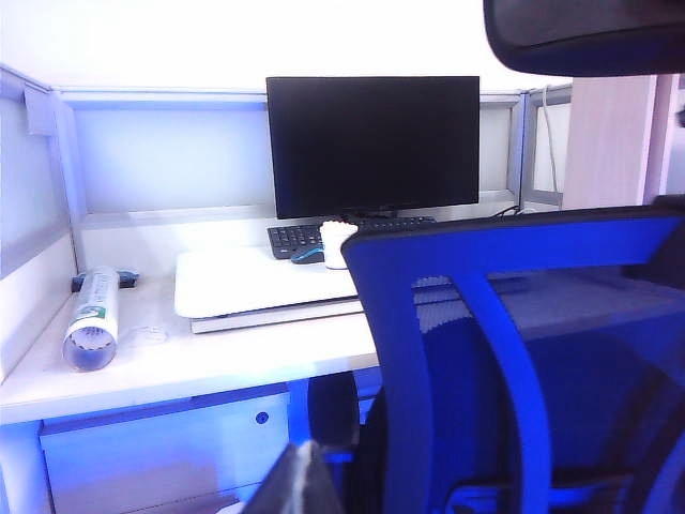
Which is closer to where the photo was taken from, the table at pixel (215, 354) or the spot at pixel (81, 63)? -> The nearer one is the table at pixel (215, 354).
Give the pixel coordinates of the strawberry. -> I can't spot any strawberry.
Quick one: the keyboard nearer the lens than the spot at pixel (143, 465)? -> no
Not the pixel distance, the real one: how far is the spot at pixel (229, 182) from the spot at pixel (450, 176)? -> About 0.578 metres, straight-line.
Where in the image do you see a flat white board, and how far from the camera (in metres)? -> (258, 283), 0.959 metres
